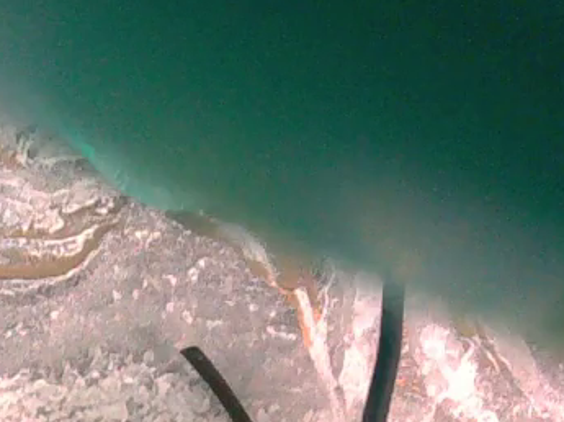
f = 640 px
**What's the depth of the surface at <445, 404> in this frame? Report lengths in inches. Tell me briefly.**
About 4.6 in.

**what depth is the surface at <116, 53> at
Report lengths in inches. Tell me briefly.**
4.8 in.

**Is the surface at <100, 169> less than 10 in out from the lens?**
Yes.

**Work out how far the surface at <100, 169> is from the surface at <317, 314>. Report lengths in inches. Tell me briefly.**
Close to 1.9 in.

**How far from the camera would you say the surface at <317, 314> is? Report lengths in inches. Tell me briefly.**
Approximately 4.6 in.

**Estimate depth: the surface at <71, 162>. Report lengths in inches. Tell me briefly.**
Approximately 4.5 in.

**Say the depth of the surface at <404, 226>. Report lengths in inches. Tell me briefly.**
Looks like 5.1 in.

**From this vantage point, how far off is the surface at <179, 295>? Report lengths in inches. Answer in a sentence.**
Its depth is about 4.4 in.

